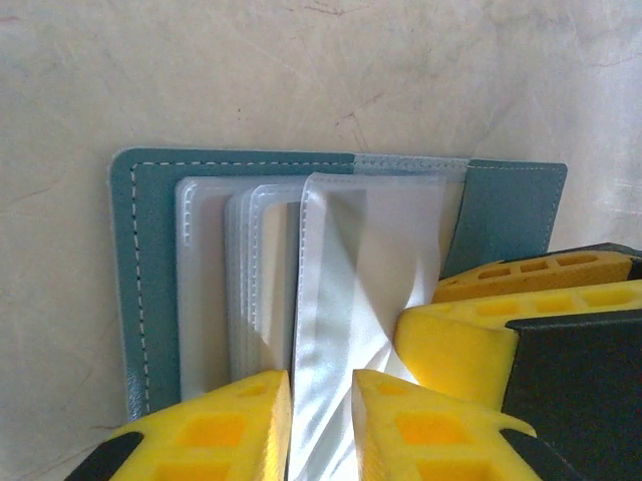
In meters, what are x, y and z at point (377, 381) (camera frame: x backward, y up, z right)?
(-0.082, -0.029, 0.013)

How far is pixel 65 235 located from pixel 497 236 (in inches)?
5.51

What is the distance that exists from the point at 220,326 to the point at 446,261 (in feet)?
0.27

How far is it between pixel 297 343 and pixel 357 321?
0.77 inches

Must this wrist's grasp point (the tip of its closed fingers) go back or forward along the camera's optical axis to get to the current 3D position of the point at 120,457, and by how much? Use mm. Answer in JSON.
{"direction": "back", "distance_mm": 36}

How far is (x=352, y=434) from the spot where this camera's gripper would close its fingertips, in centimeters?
3.2

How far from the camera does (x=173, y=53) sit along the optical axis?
0.245ft

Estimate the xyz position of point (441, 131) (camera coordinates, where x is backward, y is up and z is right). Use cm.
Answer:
(-12.3, 3.4, 4.0)

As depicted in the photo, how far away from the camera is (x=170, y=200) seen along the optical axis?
0.08 meters

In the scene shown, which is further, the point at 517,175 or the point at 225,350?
the point at 517,175

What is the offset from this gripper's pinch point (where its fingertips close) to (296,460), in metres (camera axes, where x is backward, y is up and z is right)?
(-0.010, -0.022, -0.006)

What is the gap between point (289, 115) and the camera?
0.09 metres

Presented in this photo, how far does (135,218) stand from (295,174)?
3.8 centimetres

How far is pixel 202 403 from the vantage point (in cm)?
7.3

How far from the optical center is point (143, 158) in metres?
0.08

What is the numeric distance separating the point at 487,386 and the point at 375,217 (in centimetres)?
4.7

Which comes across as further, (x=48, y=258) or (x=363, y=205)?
(x=363, y=205)

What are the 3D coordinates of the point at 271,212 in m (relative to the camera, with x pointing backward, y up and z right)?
(-0.083, 0.006, -0.009)

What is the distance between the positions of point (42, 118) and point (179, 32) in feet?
0.10

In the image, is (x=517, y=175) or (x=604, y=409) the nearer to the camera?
(x=604, y=409)

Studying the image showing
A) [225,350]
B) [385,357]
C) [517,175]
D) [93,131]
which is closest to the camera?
[93,131]

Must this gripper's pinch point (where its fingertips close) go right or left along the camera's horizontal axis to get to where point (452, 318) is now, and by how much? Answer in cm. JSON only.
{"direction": "right", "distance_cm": 3.3}

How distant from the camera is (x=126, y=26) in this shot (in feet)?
0.23

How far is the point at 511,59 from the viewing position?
0.440ft

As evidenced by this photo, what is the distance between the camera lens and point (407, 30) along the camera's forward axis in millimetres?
106

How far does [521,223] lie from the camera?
0.523 ft

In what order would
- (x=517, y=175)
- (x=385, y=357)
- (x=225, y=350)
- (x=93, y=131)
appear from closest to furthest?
(x=93, y=131)
(x=225, y=350)
(x=385, y=357)
(x=517, y=175)
